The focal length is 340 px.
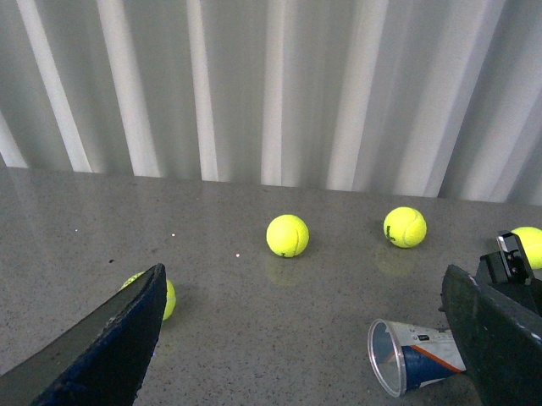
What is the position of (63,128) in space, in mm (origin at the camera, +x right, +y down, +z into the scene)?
(-449, -172, 729)

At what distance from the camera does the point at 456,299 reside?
0.093 m

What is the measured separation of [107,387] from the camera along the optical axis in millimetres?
71

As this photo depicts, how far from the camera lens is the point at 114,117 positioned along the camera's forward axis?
29.04 inches

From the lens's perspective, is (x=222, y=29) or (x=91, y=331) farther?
(x=222, y=29)

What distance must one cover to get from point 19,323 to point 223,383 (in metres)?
0.272

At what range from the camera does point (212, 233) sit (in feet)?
1.964

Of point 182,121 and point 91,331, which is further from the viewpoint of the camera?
point 182,121

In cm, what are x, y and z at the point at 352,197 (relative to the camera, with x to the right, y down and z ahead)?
(17.7, -2.3, 73.2)

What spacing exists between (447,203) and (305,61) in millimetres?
427

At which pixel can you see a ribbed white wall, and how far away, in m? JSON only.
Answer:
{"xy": [271, 85], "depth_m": 0.650}

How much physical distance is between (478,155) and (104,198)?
77.9cm

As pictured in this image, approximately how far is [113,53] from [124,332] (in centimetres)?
69.6

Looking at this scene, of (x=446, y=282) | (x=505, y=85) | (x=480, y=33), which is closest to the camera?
(x=446, y=282)

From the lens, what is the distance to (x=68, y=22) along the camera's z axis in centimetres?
63.0

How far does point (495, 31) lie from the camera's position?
59.1 centimetres

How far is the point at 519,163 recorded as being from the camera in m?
0.694

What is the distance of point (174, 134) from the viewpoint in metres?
0.752
